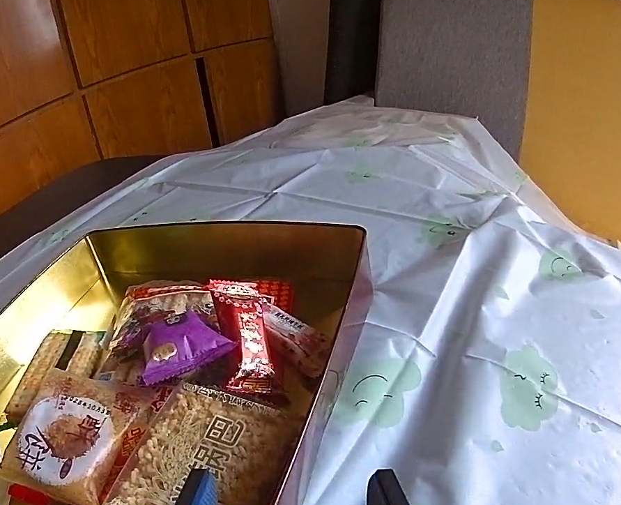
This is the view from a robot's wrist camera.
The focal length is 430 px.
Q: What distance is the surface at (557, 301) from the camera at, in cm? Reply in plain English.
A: Measured from the camera, the surface at (557, 301) is 30.1 cm away.
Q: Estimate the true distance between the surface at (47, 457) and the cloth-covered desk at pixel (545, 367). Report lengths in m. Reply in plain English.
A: From the surface at (47, 457) to the cloth-covered desk at pixel (545, 367) it is 0.304 m.
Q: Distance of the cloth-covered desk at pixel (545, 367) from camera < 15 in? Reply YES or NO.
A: YES
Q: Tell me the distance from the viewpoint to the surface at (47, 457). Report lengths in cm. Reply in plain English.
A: The estimated depth of the surface at (47, 457) from the camera is 17.2 cm.
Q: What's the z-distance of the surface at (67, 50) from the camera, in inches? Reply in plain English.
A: The z-distance from the camera to the surface at (67, 50) is 32.1 in.
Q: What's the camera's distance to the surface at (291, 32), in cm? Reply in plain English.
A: The surface at (291, 32) appears at a camera distance of 136.0 cm.
